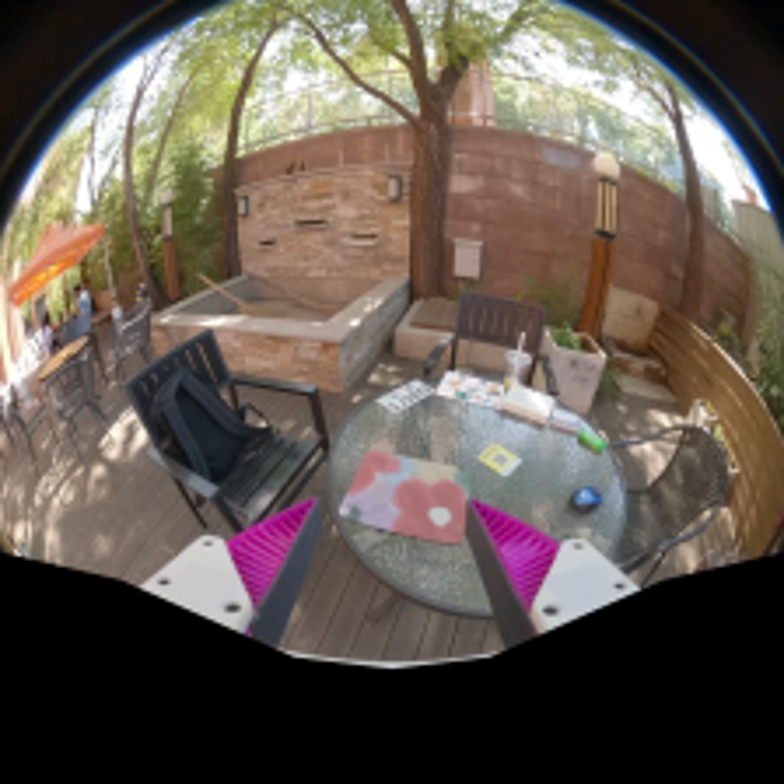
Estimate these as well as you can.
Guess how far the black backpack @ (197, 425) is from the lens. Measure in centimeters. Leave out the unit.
95.2
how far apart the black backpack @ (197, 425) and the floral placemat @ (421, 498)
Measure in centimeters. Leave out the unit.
85.0
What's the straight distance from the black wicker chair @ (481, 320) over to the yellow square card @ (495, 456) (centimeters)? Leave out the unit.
101.0
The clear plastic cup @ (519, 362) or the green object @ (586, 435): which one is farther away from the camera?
clear plastic cup
